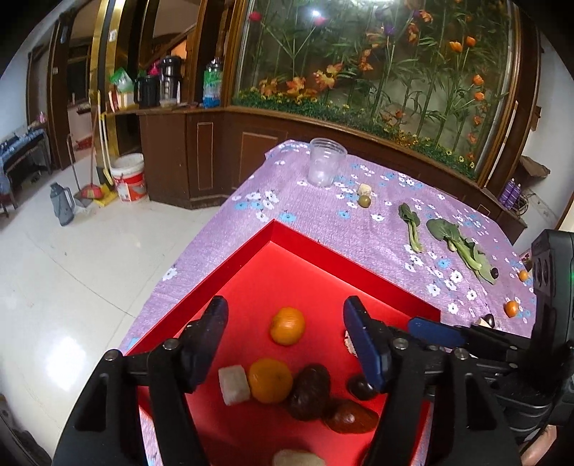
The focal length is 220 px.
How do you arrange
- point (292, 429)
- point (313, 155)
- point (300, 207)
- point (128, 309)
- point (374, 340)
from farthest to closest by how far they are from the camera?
1. point (128, 309)
2. point (313, 155)
3. point (300, 207)
4. point (292, 429)
5. point (374, 340)

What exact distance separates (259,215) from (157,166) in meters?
1.411

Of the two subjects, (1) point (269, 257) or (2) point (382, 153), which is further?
(2) point (382, 153)

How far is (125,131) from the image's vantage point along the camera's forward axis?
1.343 m

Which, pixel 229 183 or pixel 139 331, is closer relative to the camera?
pixel 139 331

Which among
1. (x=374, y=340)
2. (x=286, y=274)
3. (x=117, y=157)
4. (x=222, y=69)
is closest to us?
(x=374, y=340)

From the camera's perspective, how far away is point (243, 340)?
0.180 meters

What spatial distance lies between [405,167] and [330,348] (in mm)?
1317

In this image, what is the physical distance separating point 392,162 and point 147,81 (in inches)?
64.87

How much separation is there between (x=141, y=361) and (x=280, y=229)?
0.214 meters

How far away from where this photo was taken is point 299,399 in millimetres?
130

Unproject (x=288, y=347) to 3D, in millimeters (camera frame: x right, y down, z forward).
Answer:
(2, 96, 185)

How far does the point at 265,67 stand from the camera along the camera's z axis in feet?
3.356

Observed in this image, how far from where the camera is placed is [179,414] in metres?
0.043

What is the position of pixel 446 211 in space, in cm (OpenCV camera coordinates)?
(45.8, -8.6, 50.5)

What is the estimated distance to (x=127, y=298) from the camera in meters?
0.916

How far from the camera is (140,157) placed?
4.567 ft

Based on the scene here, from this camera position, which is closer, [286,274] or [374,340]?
[374,340]

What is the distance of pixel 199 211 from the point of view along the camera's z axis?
1.518 m

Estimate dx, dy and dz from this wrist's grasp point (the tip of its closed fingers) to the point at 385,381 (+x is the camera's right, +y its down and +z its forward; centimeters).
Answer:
(3.4, 1.3, -7.2)

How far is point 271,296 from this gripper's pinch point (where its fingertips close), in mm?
94

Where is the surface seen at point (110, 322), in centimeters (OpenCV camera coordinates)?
(-88.3, 40.7, 79.1)

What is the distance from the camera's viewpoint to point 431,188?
22.83 inches

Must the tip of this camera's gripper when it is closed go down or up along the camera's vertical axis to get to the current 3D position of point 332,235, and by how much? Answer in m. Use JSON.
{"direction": "up", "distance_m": 0.044}

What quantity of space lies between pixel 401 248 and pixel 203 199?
1.460 metres

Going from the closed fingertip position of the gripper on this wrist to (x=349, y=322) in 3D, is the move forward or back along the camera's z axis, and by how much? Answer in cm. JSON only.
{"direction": "back", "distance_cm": 2.8}

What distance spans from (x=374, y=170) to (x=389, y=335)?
1.983 feet
